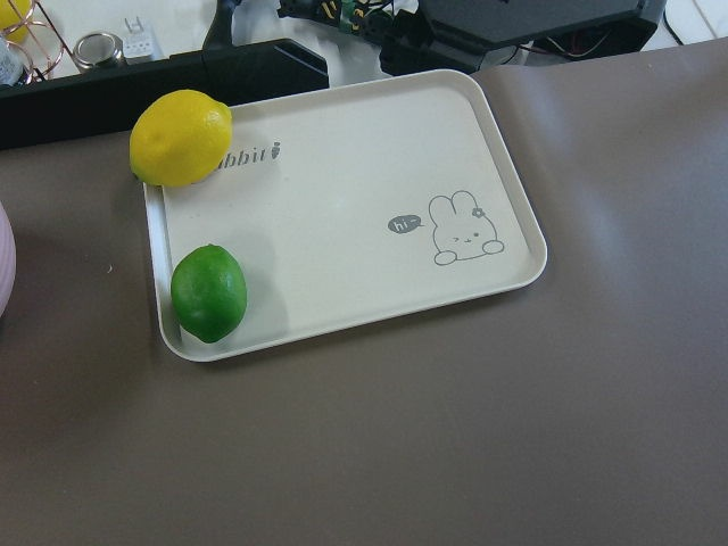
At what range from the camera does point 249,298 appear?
41.3cm

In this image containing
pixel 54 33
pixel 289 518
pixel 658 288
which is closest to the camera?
pixel 289 518

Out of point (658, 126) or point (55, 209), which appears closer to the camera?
point (55, 209)

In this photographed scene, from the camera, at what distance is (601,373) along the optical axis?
0.400 meters

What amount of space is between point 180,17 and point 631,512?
2.269 ft

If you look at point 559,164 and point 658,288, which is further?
point 559,164

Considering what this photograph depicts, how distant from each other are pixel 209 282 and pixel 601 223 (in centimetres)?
32.2

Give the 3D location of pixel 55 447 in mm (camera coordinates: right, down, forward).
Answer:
(-217, 121, 371)

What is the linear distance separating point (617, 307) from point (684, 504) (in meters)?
0.146

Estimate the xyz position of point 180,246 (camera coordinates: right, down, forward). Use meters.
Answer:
(-0.149, -0.024, 0.428)

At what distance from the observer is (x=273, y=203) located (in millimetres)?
446

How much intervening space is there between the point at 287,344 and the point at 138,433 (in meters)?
0.121

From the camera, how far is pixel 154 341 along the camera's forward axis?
0.400 m

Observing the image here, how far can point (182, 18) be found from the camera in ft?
2.119

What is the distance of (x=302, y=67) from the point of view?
476mm

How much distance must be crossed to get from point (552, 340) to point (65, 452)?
0.364m

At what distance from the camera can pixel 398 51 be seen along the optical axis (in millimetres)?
541

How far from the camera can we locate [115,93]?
1.450 ft

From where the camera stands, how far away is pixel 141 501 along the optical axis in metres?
0.359

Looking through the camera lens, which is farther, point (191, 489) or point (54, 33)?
point (54, 33)

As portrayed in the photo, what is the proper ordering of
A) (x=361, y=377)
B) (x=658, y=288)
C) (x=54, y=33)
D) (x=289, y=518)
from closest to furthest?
(x=289, y=518) < (x=361, y=377) < (x=658, y=288) < (x=54, y=33)

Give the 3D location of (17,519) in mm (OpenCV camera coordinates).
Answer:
(-233, 164, 353)

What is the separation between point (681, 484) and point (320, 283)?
0.299m
